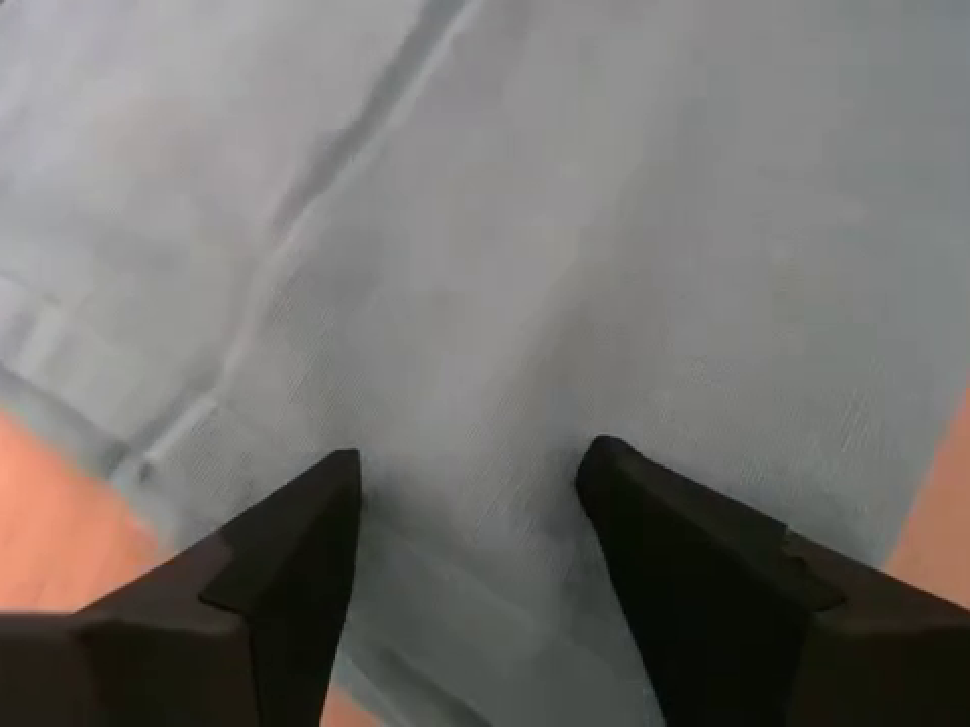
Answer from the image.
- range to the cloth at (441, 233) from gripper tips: 4.5 centimetres.
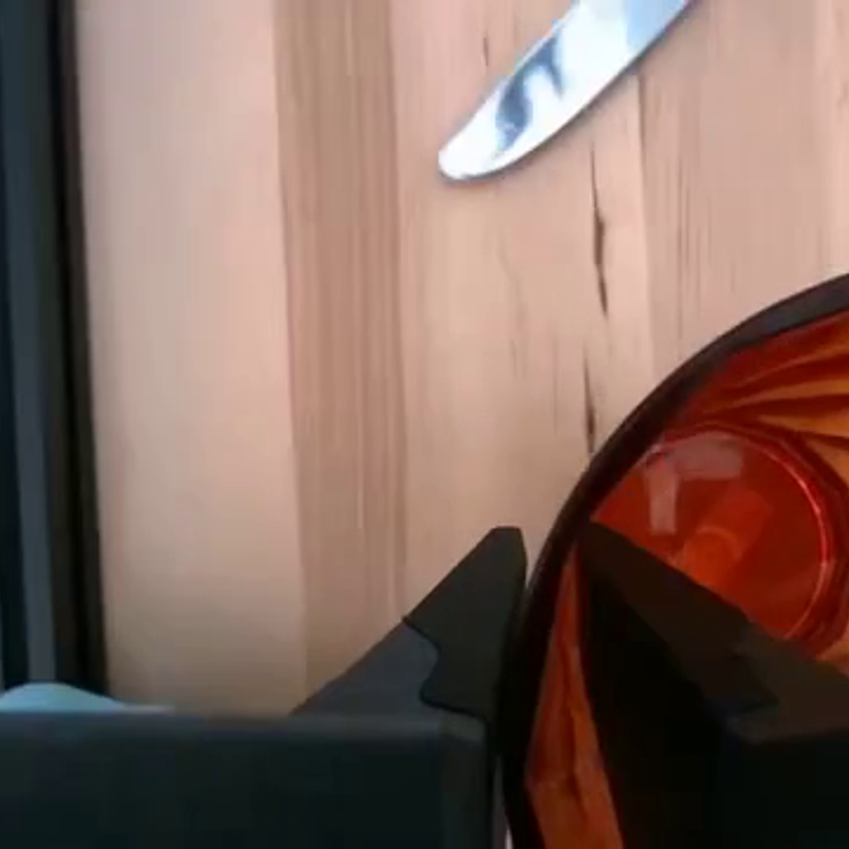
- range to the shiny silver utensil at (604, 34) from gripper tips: 13.0 centimetres.
